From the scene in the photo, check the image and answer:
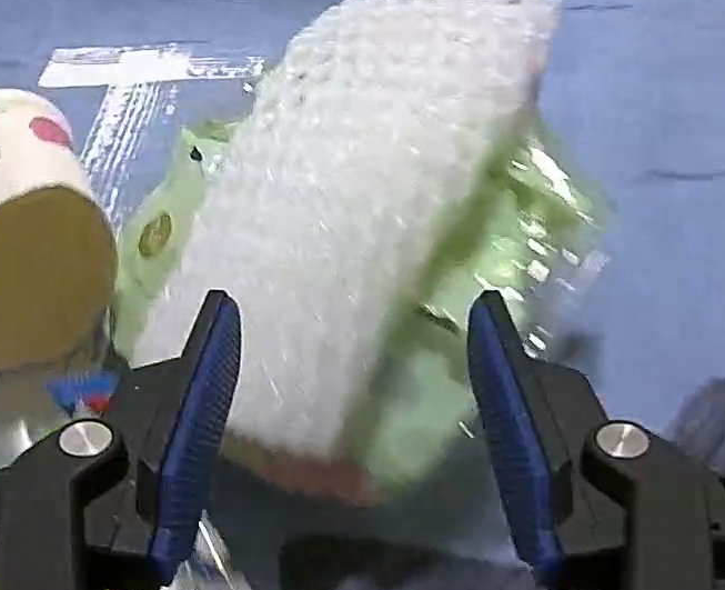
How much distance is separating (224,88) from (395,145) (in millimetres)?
144

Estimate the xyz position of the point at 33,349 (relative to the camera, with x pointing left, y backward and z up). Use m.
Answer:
(0.109, -0.211, -0.023)

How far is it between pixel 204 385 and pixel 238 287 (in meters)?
0.07

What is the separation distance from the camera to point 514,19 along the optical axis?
0.584 feet

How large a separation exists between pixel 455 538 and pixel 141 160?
0.19 meters

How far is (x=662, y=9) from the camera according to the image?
27.6 centimetres

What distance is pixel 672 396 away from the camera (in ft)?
0.63

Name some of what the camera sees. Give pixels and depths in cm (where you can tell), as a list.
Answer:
- white foam net (370, 195)
- green plastic bag (159, 239): 20.1 cm
- paper cup (20, 228): 17.8 cm
- clear wrapper (126, 106)

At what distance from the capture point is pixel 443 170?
0.17m

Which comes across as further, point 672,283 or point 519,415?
point 672,283

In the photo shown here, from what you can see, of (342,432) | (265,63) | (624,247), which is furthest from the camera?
(265,63)

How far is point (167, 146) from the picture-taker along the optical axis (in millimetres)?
269

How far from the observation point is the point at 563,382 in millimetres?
96

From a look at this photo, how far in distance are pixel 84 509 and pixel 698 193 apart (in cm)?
22.8

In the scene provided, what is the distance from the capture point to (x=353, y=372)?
0.499 ft

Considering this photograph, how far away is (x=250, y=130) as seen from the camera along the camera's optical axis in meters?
0.19

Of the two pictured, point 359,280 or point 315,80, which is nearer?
point 359,280

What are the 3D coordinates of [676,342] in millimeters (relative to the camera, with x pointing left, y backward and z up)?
(-99, -202, -19)
